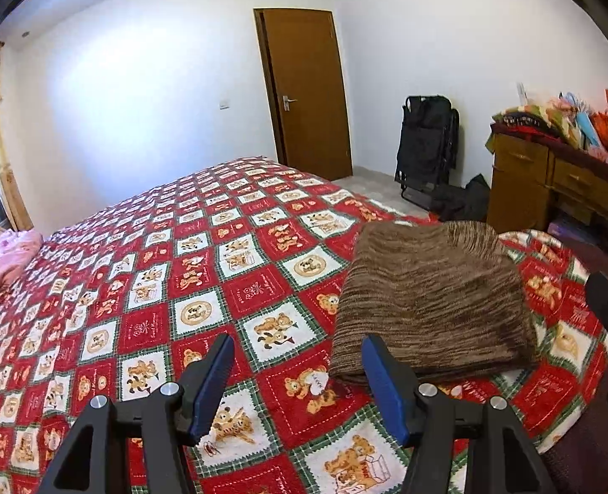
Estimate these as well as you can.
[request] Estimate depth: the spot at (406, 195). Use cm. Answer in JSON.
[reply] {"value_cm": 227.1}
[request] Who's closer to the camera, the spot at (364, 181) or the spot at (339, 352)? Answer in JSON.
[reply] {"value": "spot at (339, 352)"}
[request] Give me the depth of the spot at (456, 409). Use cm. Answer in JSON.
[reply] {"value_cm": 6.2}
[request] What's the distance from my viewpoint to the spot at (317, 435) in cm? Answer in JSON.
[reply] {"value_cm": 18.4}
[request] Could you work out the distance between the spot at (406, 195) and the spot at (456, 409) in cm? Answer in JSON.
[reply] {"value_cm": 245.2}
